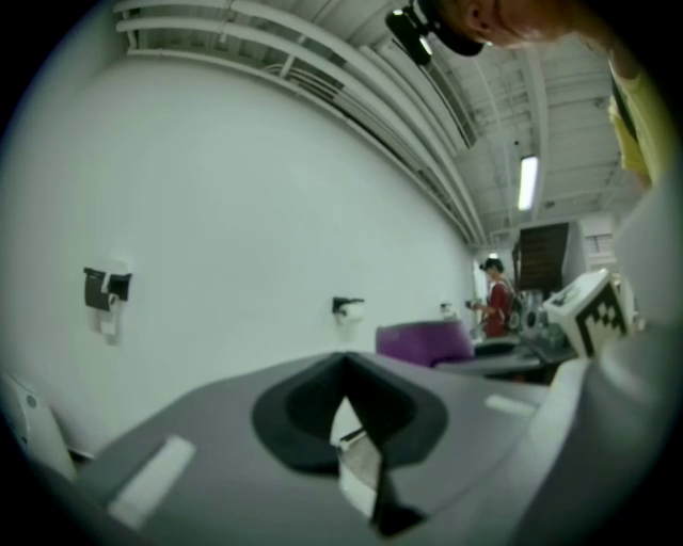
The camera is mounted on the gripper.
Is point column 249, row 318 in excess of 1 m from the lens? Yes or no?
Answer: No
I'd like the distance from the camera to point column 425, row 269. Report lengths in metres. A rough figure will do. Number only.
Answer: 1.7
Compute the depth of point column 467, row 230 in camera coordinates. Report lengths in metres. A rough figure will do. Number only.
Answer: 2.8
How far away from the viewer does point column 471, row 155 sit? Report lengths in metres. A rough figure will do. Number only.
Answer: 1.4
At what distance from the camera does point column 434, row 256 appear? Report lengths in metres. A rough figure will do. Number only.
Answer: 1.9
